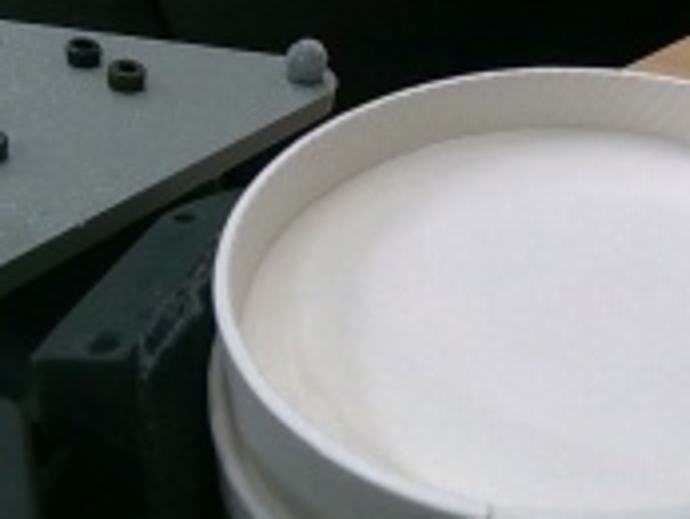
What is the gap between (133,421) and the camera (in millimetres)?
67

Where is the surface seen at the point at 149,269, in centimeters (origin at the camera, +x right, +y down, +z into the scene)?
(-1.6, 0.1, 7.7)

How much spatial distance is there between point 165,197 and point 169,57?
0.94 inches

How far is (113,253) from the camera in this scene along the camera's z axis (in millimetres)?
104

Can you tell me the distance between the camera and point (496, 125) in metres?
0.09

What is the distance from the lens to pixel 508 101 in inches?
3.35

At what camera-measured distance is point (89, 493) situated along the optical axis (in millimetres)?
70

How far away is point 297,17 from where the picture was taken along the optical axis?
4.020 ft

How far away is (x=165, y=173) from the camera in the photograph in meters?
0.10

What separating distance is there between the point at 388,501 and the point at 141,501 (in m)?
0.02

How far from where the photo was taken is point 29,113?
10.3 cm

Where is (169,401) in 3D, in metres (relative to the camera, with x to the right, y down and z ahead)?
(-0.013, 0.011, 0.070)

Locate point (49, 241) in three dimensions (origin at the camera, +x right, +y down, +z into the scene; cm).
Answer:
(-2.9, -0.2, 9.2)

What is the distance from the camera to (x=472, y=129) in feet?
0.28
